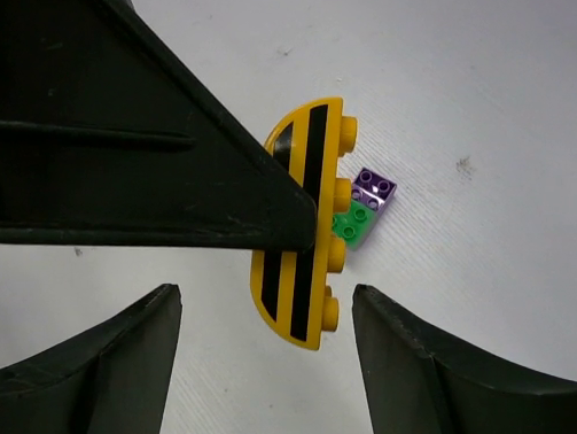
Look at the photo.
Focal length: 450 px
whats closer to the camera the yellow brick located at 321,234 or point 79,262 yellow brick located at 321,234
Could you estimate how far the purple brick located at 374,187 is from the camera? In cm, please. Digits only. 36.2
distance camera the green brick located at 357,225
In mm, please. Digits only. 335
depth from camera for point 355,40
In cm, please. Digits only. 41.6
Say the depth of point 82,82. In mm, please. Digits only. 96
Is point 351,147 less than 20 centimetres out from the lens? yep
